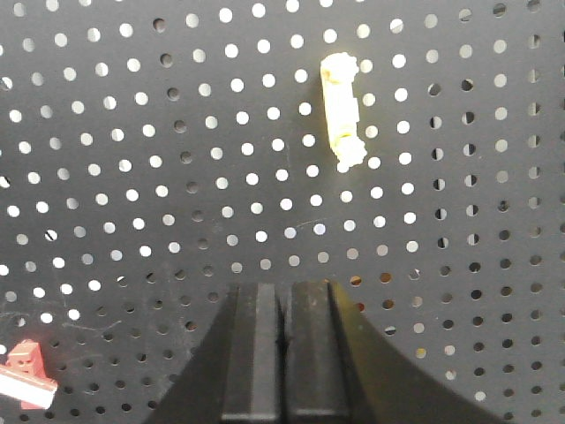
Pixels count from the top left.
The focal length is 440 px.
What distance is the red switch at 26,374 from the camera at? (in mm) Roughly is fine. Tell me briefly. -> Estimated at 241 mm.
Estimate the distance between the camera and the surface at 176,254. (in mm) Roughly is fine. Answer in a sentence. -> The surface at 176,254 sits about 237 mm away.
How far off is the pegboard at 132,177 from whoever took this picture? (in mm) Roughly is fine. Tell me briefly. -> About 227 mm from the camera.
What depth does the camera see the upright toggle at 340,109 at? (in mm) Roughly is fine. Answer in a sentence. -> Its depth is about 201 mm.
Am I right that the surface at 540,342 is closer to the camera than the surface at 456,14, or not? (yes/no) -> No
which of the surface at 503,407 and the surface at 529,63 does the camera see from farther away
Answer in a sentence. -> The surface at 503,407 is more distant.
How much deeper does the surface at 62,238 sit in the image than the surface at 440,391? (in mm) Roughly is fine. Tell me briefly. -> by 167 mm
